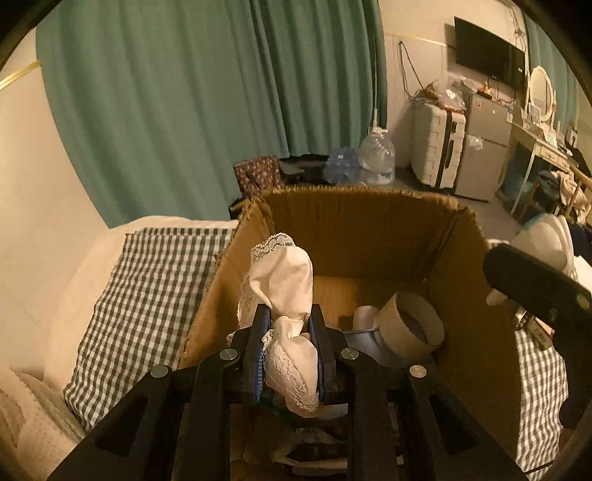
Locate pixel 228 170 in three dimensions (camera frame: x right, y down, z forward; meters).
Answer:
(-0.340, -0.458, 1.223)

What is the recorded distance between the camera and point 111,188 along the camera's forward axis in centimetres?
55.0

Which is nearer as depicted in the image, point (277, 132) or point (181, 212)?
point (181, 212)

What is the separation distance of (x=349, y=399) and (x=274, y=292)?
0.064 m

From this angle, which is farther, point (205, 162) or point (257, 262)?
point (205, 162)

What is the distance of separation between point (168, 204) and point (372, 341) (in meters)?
0.814

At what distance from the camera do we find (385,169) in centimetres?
122.3

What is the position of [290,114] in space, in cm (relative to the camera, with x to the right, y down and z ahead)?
(2.3, -109.0, 159.5)

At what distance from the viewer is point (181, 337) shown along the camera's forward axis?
0.265 m

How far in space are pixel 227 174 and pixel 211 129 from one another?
11.98 inches

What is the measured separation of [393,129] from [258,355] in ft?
6.195

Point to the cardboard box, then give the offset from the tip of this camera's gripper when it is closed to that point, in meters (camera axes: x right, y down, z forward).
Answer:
[363, 237], offset (0.079, -0.049, 0.100)

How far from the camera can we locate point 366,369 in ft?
0.222

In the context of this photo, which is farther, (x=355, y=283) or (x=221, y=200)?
(x=221, y=200)

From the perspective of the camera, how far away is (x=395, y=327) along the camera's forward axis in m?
0.197

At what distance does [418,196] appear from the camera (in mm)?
179

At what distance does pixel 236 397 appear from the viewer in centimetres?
6.3

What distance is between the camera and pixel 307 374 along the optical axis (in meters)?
0.075
